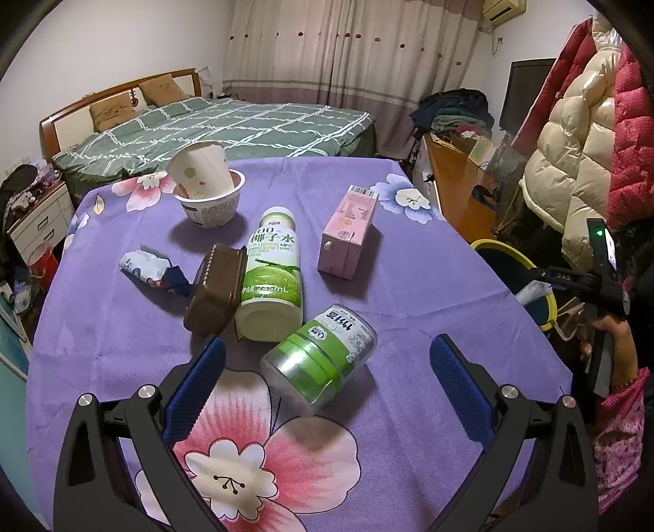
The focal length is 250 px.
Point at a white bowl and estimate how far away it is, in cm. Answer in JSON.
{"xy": [212, 211], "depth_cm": 26.7}
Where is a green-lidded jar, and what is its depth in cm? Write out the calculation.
Pixel: (322, 356)
Opposite edges: (295, 331), (345, 378)
Size in the image = √((345 - 295)² + (378 - 331)²) = 69 px
Real size ≈ 4.4 cm
Depth = focal length × real size / size in the image = 250 × 4.4 / 69 = 15.9 cm
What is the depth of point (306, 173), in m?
0.40
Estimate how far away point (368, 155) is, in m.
1.77
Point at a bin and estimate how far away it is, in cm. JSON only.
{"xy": [507, 262], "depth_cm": 44.7}
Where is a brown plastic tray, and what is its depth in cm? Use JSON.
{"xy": [216, 286], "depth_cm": 15.6}
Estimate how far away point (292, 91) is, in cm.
245.5
